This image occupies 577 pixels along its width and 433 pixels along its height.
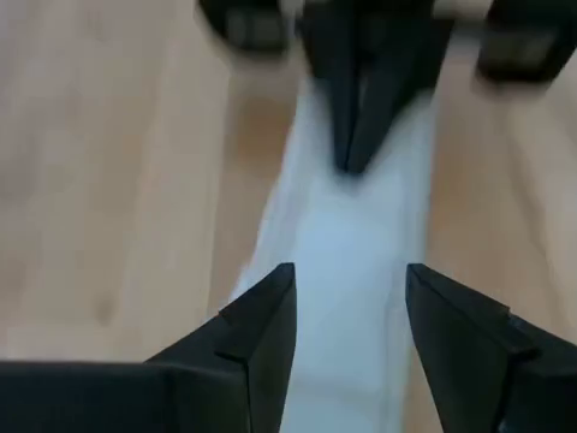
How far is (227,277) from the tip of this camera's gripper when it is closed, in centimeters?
10.4

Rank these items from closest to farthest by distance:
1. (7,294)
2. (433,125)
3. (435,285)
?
(435,285) → (7,294) → (433,125)

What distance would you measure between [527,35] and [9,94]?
11.44 inches

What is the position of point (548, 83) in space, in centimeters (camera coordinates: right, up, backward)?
(13.9, 7.1, -19.7)

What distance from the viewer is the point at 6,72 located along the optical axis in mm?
252

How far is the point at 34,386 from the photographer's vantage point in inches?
1.48

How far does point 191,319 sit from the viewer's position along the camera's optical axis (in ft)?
0.626

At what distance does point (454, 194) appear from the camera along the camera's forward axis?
0.736ft

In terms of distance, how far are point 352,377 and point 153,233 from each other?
0.404ft

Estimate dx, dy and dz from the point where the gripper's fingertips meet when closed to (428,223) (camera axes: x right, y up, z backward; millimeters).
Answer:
(61, 17, -107)

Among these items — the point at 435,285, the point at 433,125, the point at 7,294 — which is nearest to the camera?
the point at 435,285

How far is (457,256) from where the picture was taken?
20.8cm

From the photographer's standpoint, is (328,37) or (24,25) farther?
(24,25)

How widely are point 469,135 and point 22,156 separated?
0.266 meters

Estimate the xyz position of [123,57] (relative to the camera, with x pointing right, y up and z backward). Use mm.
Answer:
(-107, 103, -261)

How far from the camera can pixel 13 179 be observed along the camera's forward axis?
0.221 m

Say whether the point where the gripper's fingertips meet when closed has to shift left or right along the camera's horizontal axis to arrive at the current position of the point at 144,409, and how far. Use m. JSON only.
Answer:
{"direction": "left", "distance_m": 0.032}

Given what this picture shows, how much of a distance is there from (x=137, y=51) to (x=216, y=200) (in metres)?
0.125

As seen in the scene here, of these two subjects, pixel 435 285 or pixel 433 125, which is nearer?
pixel 435 285

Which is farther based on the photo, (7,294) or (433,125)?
(433,125)

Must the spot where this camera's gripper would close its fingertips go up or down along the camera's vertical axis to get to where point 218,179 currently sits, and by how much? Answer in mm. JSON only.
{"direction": "up", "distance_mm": 41}

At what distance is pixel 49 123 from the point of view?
0.237 metres

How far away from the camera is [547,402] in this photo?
0.161 feet

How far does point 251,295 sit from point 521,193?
208mm

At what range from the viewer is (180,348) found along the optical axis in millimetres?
65

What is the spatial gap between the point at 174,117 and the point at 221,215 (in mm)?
73

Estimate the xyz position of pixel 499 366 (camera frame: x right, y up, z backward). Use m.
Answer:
(0.034, -0.024, -0.060)
